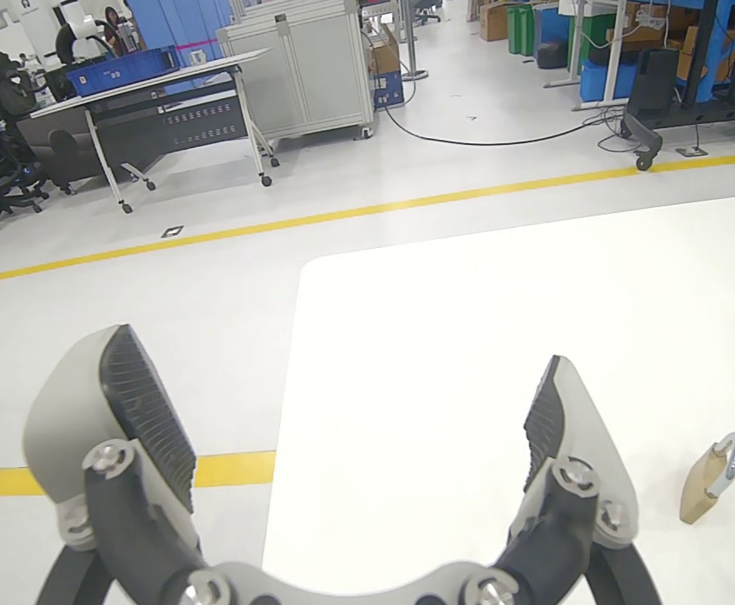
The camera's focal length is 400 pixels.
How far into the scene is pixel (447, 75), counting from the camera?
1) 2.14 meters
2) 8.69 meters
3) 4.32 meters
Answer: 3
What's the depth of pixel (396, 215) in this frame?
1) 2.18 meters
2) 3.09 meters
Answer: 1
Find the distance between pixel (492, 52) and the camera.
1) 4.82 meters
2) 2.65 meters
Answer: 1
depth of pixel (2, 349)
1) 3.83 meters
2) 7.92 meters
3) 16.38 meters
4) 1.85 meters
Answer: 4
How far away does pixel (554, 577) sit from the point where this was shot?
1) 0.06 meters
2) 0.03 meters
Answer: 1
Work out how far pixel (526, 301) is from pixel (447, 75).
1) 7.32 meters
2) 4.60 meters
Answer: 2
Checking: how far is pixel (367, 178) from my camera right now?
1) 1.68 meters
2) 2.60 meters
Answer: 2
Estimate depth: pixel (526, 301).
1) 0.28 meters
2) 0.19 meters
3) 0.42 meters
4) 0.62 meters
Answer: 3
